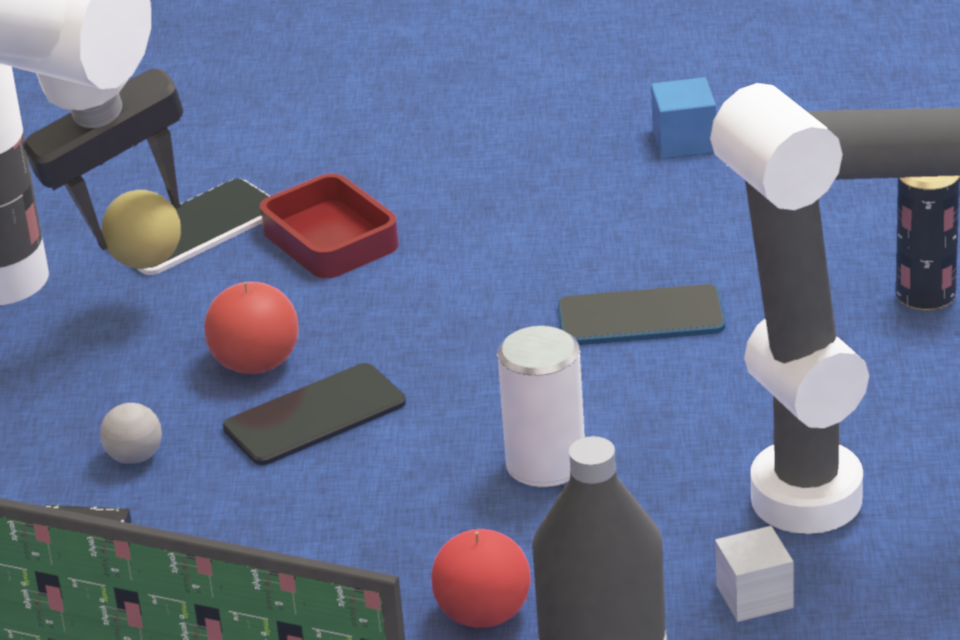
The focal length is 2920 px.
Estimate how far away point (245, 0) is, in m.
3.125
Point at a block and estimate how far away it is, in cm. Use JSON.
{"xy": [754, 573], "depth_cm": 222.2}
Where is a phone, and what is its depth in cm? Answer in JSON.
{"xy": [313, 413], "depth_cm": 248.9}
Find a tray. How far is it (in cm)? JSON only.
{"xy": [329, 225], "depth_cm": 274.1}
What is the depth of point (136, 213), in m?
2.566
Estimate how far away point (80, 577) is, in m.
1.779
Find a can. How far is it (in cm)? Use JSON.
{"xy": [540, 404], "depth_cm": 234.3}
